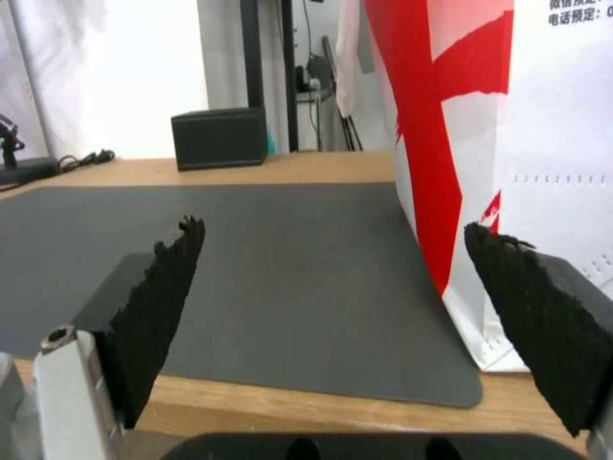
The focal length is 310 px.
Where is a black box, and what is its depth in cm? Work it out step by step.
Position in the image: (227, 136)
Opposite edges: (174, 142), (266, 134)
Apparent span = sqrt((266 - 174)^2 + (142 - 134)^2) = 92 px
Real span: about 21.3 cm
Depth = focal length * real span / apparent span = 310 * 21.3 / 92 = 71.8 cm
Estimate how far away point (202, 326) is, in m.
0.273
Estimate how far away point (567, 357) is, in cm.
8.1
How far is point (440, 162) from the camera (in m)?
0.216
